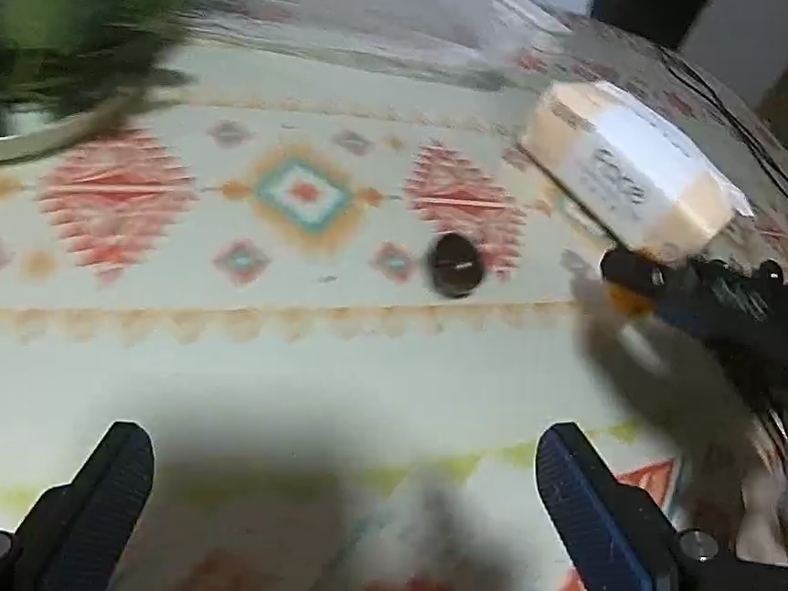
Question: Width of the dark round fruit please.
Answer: 1.1 inches

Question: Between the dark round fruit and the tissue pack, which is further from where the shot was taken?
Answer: the tissue pack

